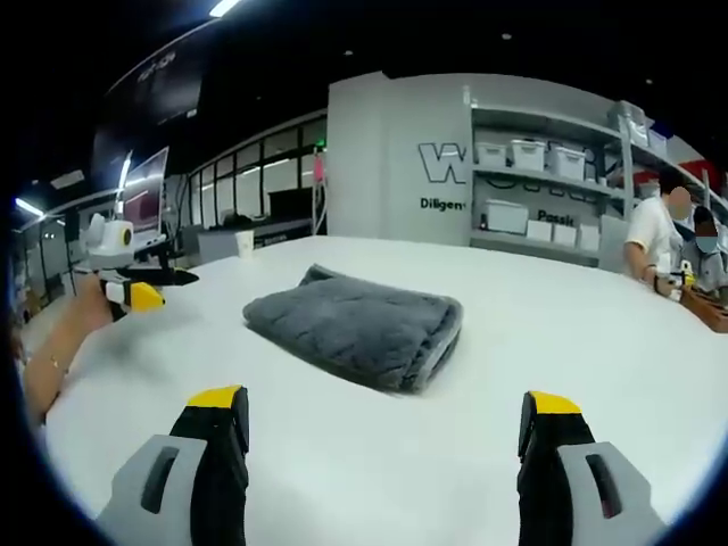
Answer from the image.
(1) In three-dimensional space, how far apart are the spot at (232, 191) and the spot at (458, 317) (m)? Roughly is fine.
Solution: Close to 5.69 m.
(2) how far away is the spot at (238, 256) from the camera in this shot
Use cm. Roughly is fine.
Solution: Roughly 77 cm from the viewpoint.
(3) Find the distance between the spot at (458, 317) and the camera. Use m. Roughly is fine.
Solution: It's roughly 0.27 m from the lens.
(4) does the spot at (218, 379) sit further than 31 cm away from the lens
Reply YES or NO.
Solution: NO
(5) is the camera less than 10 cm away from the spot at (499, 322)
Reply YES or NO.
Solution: NO
